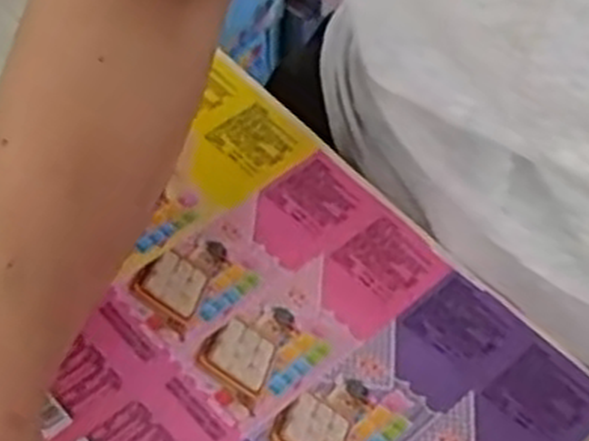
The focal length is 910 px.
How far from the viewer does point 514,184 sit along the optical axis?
0.34 m

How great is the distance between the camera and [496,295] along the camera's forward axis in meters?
0.37

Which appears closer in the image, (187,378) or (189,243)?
(187,378)

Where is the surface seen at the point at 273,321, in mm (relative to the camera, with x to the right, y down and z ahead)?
(-9, 39, 351)

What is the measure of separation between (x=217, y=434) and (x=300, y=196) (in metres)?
0.11

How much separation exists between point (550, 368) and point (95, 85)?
0.649 feet

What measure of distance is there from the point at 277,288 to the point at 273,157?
6.8cm

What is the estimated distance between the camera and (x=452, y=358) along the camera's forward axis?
0.35 m

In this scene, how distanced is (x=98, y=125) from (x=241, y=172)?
100mm

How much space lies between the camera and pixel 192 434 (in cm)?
32.0

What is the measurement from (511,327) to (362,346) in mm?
60

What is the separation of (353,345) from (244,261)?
5.5cm

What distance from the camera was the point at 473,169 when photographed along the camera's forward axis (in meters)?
0.35

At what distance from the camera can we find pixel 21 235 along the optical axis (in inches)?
10.94

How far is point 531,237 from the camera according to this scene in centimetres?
33.9

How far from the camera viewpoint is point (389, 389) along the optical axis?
1.115 feet

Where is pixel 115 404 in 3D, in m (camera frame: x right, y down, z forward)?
(-0.065, 0.066, 0.321)

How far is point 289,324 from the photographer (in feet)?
1.15

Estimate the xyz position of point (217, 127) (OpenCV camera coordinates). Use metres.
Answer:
(-0.035, -0.041, 0.404)
